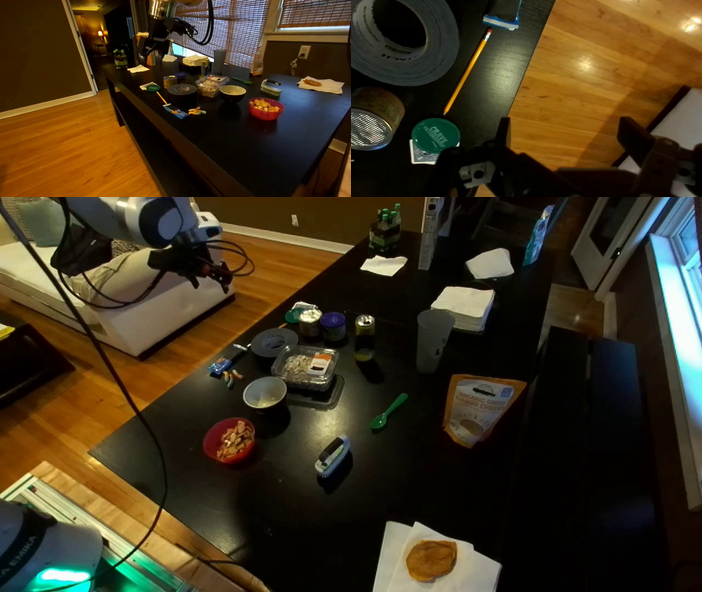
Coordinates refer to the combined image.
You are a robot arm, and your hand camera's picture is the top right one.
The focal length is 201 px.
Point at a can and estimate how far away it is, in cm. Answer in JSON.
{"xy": [378, 109], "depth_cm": 29.4}
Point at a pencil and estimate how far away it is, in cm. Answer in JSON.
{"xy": [467, 73], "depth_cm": 33.7}
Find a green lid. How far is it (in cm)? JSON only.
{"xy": [435, 135], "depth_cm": 39.0}
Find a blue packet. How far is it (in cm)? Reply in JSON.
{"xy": [501, 21], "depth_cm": 28.8}
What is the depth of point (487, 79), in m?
0.354
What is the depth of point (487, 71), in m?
0.346
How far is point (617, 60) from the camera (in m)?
1.247
